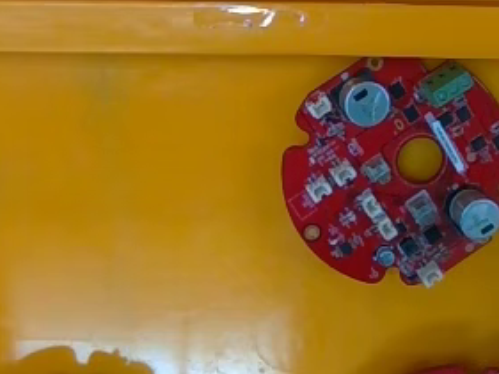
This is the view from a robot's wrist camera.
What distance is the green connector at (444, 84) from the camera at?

About 254 mm.

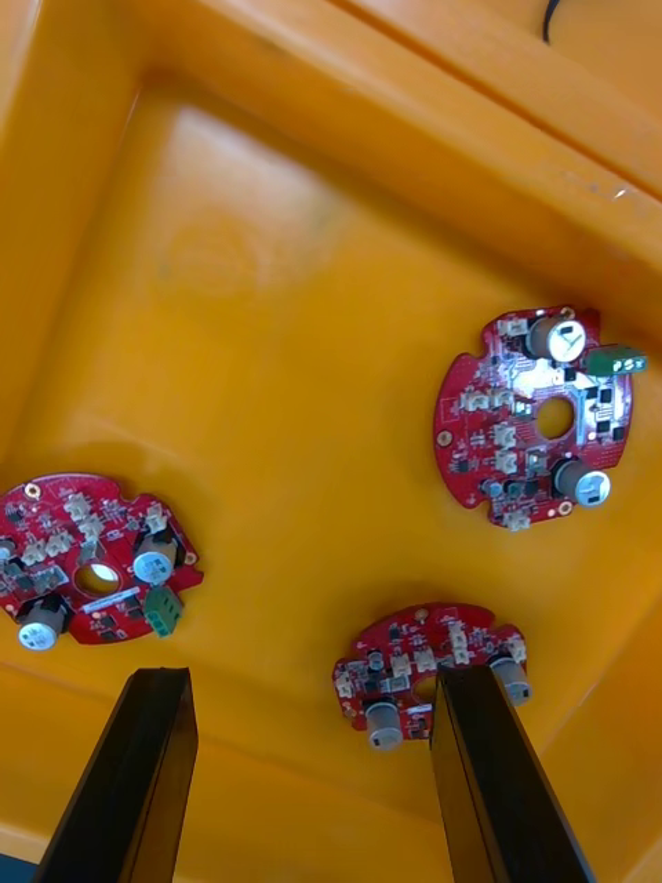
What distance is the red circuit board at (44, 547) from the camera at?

About 224 mm.

